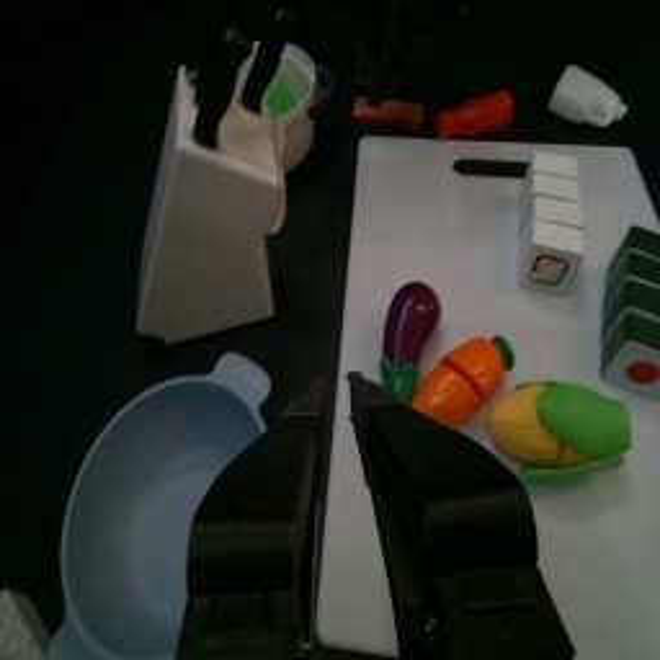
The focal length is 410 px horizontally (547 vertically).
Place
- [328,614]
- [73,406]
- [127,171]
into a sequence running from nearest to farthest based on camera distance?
[328,614] < [73,406] < [127,171]

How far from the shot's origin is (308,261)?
0.34m

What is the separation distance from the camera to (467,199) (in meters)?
0.36

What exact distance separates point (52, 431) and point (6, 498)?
0.131 feet

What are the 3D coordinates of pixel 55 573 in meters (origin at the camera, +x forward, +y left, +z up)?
(0.247, 0.171, -0.112)

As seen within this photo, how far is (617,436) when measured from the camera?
234mm

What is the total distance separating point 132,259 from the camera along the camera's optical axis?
35.2 cm

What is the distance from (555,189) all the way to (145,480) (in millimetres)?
334

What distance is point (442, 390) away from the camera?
0.26 m

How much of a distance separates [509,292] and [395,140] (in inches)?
6.43

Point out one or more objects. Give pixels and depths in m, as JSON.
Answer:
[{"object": "white board", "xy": [467, 197], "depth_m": 0.363}, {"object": "eggplant", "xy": [411, 323], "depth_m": 0.282}]

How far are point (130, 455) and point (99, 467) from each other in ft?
0.06

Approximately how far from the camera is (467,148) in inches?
15.39

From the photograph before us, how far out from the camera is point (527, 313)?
310 mm

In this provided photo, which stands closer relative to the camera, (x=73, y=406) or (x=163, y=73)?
(x=73, y=406)

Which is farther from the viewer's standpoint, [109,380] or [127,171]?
[127,171]

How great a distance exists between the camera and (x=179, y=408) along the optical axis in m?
0.24

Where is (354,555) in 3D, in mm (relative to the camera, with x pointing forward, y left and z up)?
(243, -14, -101)
